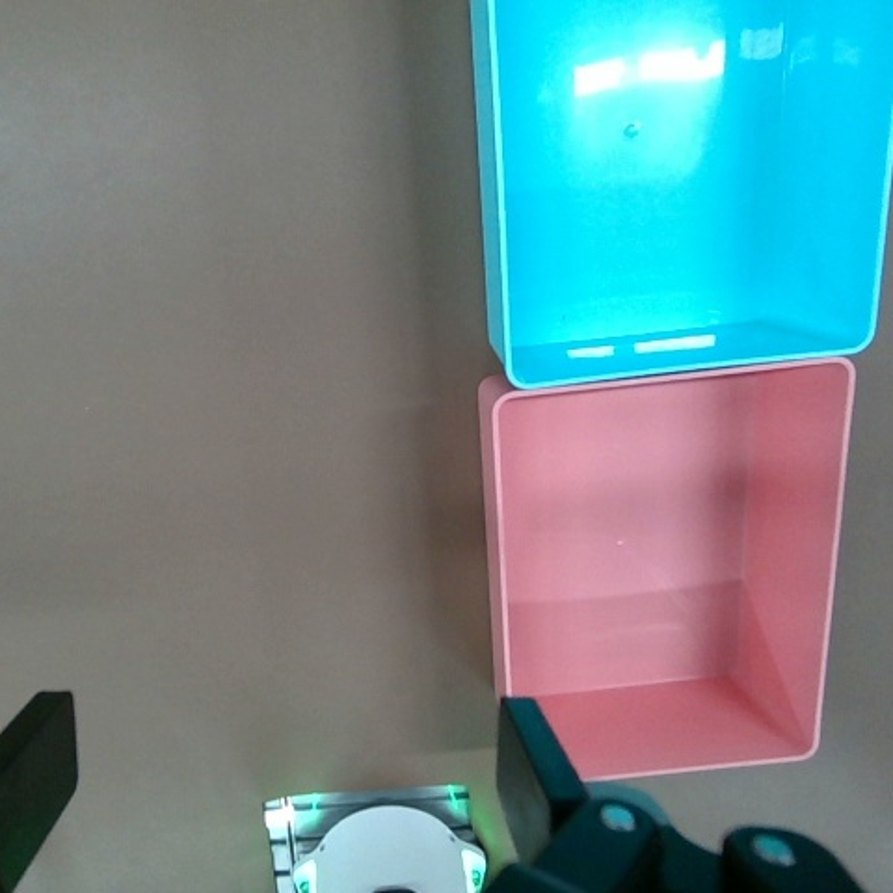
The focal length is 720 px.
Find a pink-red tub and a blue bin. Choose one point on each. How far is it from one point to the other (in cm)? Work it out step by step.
Pink-red tub: at (665, 510), depth: about 60.3 cm
Blue bin: at (691, 153), depth: about 52.6 cm
Difference across the image: about 27.0 cm
Depth difference = 60.3 - 52.6 = 7.7 cm
Total distance = sqrt(difference across the image^2 + depth difference^2) = sqrt(27.0^2 + 7.7^2) = 28.1 cm
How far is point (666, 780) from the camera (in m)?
0.676
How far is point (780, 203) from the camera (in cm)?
53.1
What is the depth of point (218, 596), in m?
0.614
